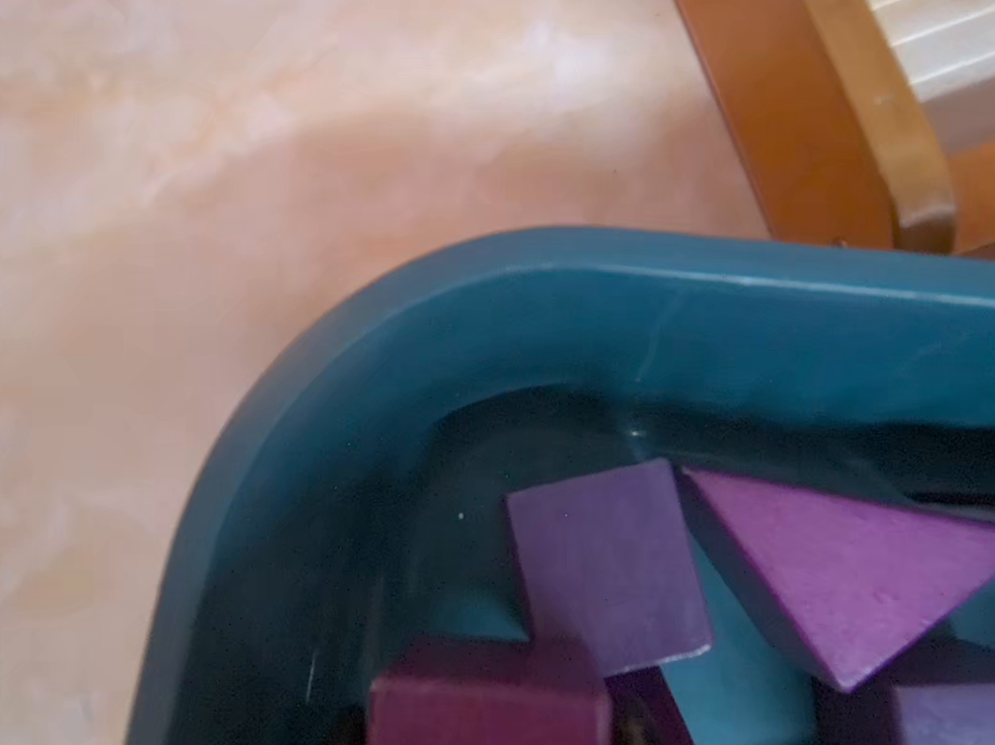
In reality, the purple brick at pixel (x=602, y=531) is 27 mm wide.
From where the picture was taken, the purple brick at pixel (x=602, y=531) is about 103 mm away.
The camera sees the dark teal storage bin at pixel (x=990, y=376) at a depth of 88 mm.
